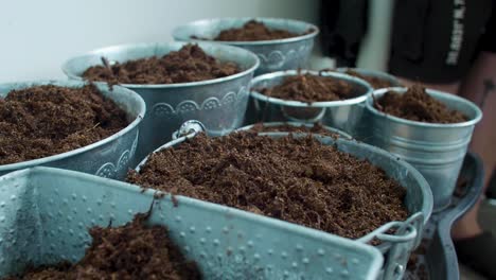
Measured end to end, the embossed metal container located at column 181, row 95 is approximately 7.7 in.
